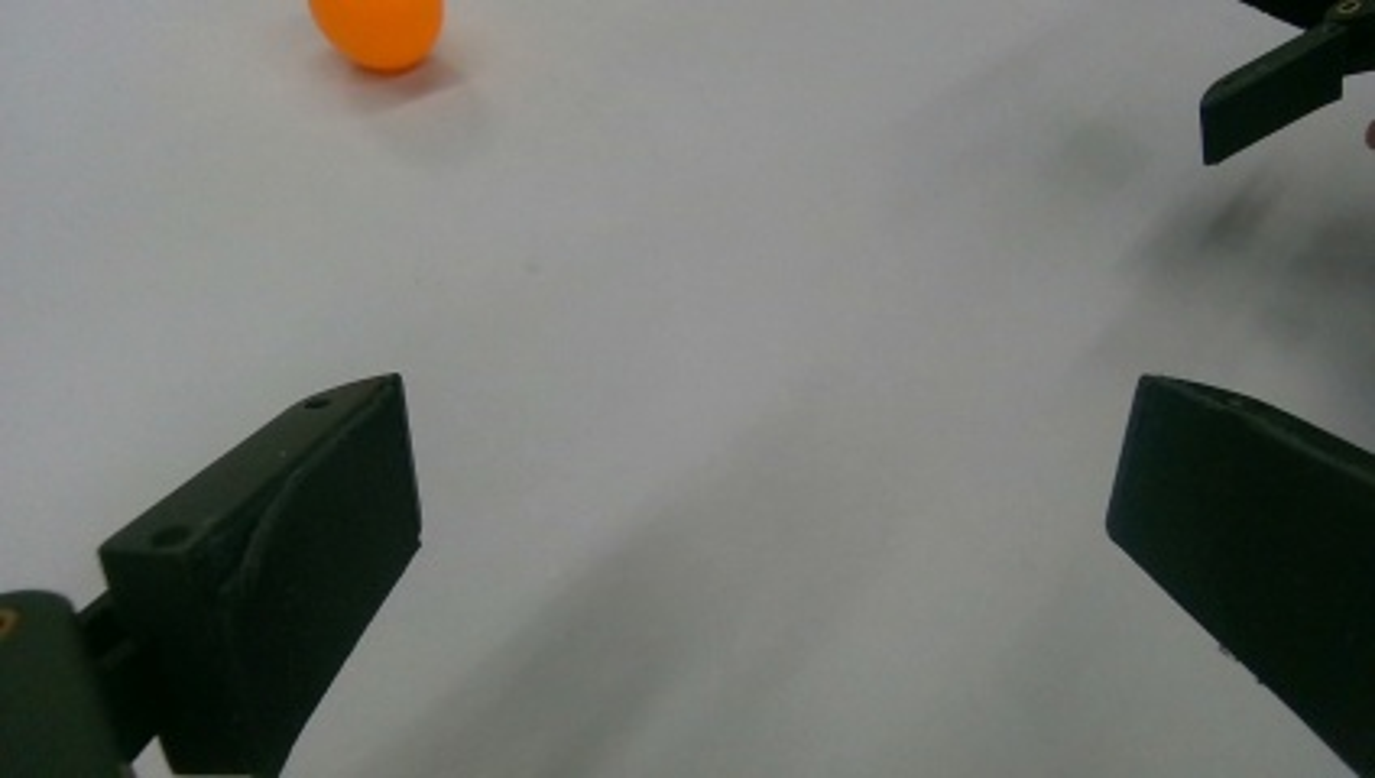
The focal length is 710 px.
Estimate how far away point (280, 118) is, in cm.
21.4
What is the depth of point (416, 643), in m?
0.136
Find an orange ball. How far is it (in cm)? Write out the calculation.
Location: (381, 30)
Edge pixels: (325, 35), (436, 35)
Apparent size = 436 - 325 = 111 px
Real size: about 3.2 cm
Depth = focal length * real size / apparent size = 710 * 3.2 / 111 = 20.5 cm
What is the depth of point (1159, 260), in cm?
23.8
